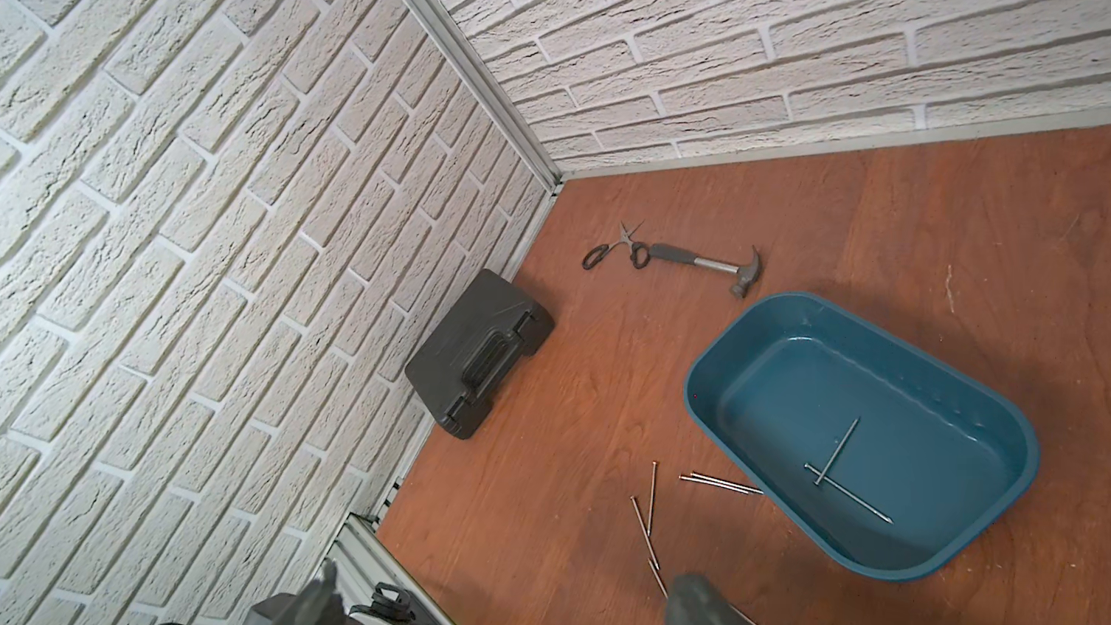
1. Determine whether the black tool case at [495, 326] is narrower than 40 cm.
Yes.
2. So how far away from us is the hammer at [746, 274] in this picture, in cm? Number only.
60.6
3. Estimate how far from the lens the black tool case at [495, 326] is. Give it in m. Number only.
0.805
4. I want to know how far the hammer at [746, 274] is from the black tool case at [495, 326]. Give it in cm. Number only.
37.6
